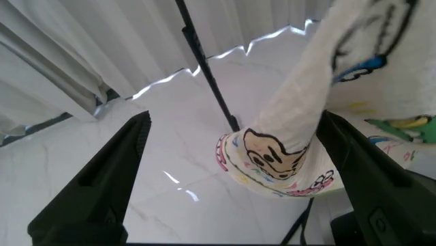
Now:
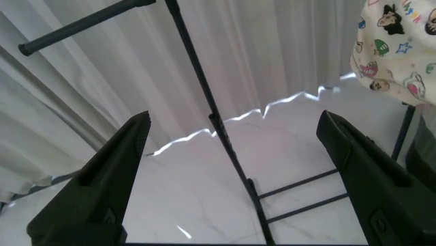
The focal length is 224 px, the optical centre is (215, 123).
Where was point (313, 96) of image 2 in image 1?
[299, 30]
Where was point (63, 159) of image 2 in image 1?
[33, 106]
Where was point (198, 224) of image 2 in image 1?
[182, 161]
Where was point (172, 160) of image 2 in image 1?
[153, 102]
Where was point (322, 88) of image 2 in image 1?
[309, 21]
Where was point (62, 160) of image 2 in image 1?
[32, 107]
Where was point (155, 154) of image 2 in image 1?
[134, 97]
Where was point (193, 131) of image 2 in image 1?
[173, 71]
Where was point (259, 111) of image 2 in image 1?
[242, 48]
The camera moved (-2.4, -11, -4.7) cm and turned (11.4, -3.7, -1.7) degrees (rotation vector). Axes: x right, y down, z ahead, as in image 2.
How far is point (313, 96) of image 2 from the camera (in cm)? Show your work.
In image 1: (299, 30)
Lens distortion: small
Without the rotation = (299, 30) rotated by (-11.4, 3.7, 1.7) degrees = (312, 80)
Disparity in y = 80 - 96 = -16 px
Pixels from centre = 80 - 123 = -43 px
Depth = (focal length × move down - pixels from centre × move ahead) / disparity = (224 × (-11) - (-43) × (-4.7)) / (-16) = (-2464 - 202.1) / (-16) = -2666.1 / (-16) = 166.6 cm
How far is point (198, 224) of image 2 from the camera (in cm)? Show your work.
In image 1: (182, 161)
Lens distortion: small
Without the rotation = (182, 161) rotated by (-11.4, 3.7, 1.7) degrees = (193, 208)
Disparity in y = 208 - 224 = -16 px
Pixels from centre = 208 - 123 = 85 px
Depth = (focal length × move down - pixels from centre × move ahead) / disparity = (224 × (-11) - 85 × (-4.7)) / (-16) = (-2464 - (-399.5)) / (-16) = -2064.5 / (-16) = 129.0 cm
